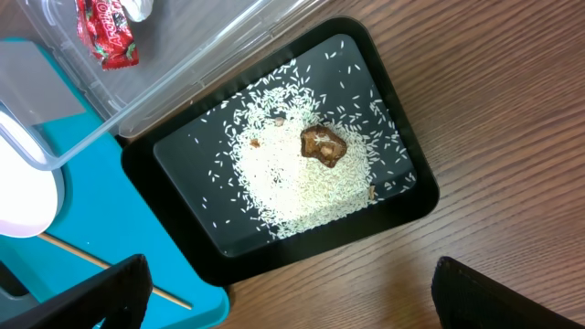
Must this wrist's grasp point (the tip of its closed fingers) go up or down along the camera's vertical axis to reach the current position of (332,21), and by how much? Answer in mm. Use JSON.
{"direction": "up", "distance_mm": 147}

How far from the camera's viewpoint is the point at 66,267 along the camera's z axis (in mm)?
433

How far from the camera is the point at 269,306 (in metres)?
0.391

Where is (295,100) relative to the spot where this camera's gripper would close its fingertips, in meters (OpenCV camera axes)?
(0.006, -0.095, 0.192)

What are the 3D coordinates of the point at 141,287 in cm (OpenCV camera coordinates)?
(-4.5, 3.8, 9.0)

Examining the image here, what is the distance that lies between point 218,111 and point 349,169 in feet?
0.480

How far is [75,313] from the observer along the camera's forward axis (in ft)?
0.208

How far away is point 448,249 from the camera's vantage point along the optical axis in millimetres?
315

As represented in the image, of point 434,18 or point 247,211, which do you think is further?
point 247,211

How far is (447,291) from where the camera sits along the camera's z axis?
0.087m

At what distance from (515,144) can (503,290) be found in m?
0.255

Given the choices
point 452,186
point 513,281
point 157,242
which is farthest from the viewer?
point 157,242

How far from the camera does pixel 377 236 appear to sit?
325 millimetres

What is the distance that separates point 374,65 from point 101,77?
284 mm

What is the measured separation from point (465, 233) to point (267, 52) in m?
0.271

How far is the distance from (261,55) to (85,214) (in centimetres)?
31.7

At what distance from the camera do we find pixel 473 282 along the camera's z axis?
74mm

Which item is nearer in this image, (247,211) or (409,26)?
(409,26)

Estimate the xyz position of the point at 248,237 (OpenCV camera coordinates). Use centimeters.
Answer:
(-5.0, 8.8, 35.5)

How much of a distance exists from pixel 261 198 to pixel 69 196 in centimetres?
26.3

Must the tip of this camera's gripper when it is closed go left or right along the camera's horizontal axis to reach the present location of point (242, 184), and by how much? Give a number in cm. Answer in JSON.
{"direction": "left", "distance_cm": 5.2}

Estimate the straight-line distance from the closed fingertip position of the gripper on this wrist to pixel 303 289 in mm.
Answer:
302

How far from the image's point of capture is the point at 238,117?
0.304 m

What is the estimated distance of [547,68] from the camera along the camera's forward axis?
0.243 metres

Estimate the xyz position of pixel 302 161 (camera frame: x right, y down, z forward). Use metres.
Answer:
(0.013, -0.002, 0.307)

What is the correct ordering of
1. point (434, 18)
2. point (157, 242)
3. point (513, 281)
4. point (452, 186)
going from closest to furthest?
point (434, 18), point (452, 186), point (513, 281), point (157, 242)
